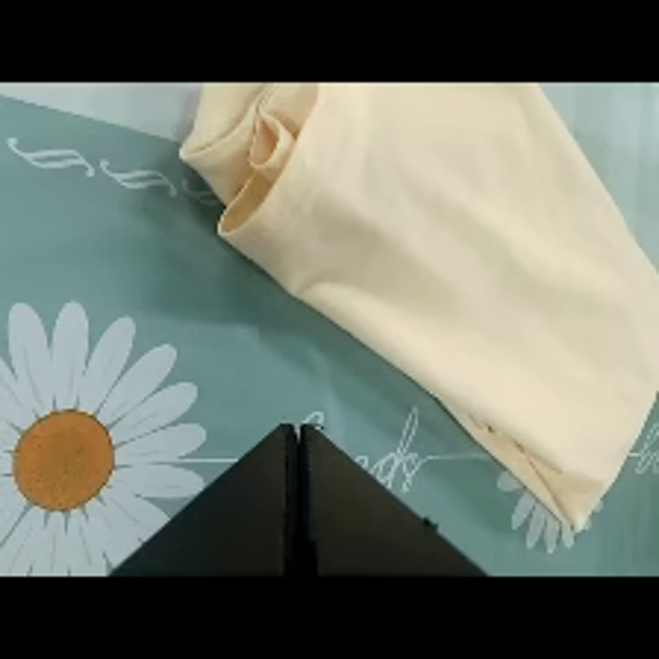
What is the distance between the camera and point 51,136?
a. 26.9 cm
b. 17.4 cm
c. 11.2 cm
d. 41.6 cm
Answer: a.
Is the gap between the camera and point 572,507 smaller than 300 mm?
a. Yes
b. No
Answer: b.
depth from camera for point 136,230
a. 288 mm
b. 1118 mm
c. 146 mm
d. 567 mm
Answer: a.
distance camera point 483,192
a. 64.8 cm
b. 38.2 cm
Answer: b.
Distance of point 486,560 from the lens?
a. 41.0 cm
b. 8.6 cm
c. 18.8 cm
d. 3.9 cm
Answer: a.
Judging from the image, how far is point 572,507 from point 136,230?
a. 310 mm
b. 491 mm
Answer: a.
